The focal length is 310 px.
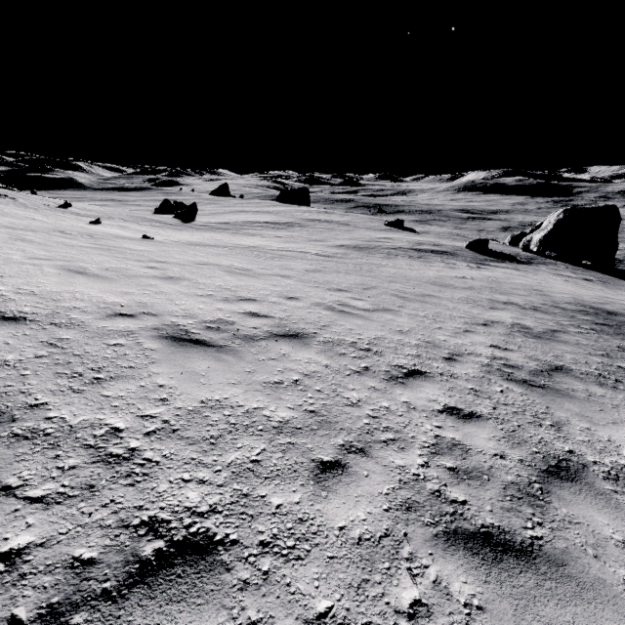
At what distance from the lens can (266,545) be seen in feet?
6.87

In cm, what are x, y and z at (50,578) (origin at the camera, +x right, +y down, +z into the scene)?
(-141, 143, 168)

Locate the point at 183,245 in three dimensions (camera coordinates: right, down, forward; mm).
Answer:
(-6787, -3509, 16391)

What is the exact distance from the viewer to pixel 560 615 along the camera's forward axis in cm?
208

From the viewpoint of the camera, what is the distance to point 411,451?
3355mm

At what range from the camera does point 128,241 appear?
13.5 m

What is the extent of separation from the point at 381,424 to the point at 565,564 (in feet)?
6.04

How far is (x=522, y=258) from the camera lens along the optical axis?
1220 inches

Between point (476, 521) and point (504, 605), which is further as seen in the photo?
point (476, 521)

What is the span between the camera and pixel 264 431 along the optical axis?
315 centimetres

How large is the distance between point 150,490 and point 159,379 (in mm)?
1528

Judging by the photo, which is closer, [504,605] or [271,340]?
[504,605]

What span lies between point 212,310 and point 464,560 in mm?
5401

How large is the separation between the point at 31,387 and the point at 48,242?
29.1ft

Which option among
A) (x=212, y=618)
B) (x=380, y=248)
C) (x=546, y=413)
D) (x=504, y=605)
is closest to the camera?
(x=212, y=618)

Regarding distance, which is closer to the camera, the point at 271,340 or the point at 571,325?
the point at 271,340

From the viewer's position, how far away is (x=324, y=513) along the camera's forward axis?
242 cm

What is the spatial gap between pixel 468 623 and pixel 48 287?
23.2 feet

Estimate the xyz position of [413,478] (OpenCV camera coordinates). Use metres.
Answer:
(0.97, 1.58, 2.99)

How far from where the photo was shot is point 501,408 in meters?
4.66

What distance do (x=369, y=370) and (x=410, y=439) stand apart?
1.54 m

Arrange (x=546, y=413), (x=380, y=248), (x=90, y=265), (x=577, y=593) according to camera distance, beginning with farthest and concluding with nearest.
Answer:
(x=380, y=248) → (x=90, y=265) → (x=546, y=413) → (x=577, y=593)

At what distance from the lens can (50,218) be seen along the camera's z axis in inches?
733
